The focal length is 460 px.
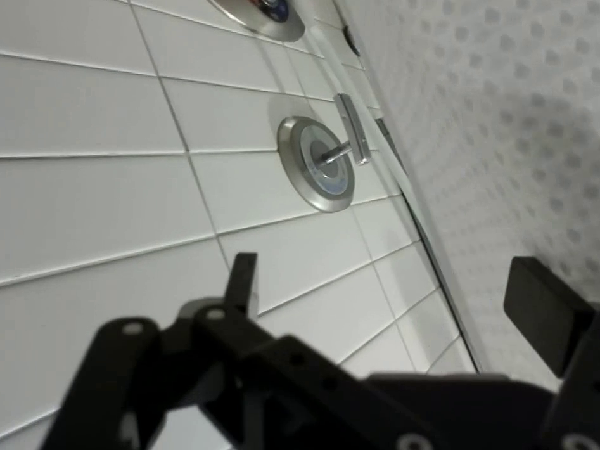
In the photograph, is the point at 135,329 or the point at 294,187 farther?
the point at 294,187

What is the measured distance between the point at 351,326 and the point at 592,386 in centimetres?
37.7

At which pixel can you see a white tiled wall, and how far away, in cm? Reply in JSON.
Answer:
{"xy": [52, 205], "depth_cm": 27.7}

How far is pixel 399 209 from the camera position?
0.65 m

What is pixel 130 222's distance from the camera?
0.31m

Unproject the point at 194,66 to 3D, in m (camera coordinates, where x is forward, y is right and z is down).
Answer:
(0.424, -0.096, -0.144)

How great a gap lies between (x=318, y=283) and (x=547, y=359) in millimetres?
310

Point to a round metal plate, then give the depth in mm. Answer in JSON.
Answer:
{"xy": [314, 167], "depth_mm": 497}

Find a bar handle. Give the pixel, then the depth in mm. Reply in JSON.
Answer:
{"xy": [357, 128], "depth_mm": 485}

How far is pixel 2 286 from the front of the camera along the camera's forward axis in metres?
0.24

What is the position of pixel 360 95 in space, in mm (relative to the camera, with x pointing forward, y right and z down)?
(701, 91, -196)

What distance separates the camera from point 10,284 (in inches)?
9.69

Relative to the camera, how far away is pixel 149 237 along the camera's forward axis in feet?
1.05

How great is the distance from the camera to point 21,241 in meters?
0.26

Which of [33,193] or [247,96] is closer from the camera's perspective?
[33,193]

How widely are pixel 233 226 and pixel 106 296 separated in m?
0.13

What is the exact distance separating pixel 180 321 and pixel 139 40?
1.081ft

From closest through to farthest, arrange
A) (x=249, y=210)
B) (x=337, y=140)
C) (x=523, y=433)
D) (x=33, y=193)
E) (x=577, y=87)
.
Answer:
(x=523, y=433), (x=577, y=87), (x=33, y=193), (x=249, y=210), (x=337, y=140)

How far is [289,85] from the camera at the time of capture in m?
0.54

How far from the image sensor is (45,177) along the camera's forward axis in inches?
11.05
